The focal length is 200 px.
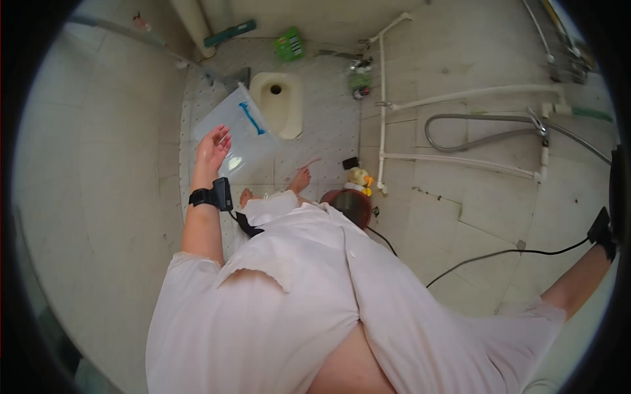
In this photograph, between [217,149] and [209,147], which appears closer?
[209,147]

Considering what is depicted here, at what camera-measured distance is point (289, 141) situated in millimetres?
1304

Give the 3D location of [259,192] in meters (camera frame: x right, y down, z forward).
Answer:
(-0.408, -0.033, 1.344)

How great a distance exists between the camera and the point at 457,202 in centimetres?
63.7

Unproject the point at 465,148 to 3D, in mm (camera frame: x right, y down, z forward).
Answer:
(538, -180, 584)

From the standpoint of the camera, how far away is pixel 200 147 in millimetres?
418

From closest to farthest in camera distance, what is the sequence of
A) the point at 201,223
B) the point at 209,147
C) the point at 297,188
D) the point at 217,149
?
the point at 201,223 → the point at 209,147 → the point at 217,149 → the point at 297,188

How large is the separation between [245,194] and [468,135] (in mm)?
1273

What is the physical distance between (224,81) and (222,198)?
3.003 ft

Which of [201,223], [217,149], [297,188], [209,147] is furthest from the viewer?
[297,188]

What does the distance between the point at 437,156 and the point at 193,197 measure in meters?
0.856

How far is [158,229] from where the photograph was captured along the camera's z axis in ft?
2.786

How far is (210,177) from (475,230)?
846 millimetres

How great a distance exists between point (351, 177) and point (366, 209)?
9.66 inches

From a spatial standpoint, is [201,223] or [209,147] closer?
[201,223]

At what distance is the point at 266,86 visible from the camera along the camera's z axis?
1291 millimetres

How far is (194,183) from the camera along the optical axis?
0.399 meters

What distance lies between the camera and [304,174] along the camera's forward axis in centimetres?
136.7

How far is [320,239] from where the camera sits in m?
0.300

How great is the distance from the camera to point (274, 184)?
4.375ft

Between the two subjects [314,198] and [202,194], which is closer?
[202,194]

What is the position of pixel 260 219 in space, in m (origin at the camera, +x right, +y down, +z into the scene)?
(-0.147, 0.056, 0.483)

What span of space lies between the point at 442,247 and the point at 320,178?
3.039 ft
